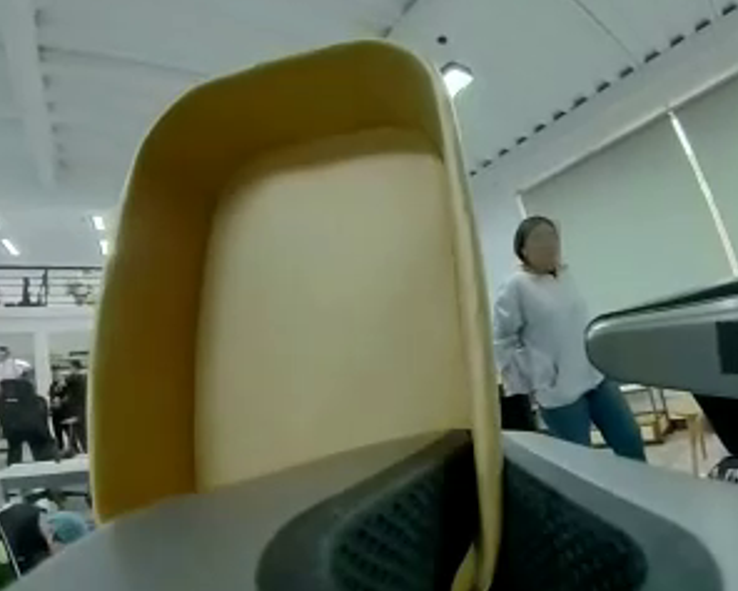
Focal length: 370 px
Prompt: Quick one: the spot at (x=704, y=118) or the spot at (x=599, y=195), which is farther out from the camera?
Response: The spot at (x=599, y=195).

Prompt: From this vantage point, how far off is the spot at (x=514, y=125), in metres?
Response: About 3.34 m.

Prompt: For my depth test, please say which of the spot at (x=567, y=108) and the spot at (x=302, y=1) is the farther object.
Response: The spot at (x=567, y=108).

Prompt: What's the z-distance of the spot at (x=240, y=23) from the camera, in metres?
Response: About 1.92 m.

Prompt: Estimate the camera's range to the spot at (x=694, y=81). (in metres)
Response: About 2.07 m.

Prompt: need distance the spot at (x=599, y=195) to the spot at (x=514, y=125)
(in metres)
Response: About 1.14 m.

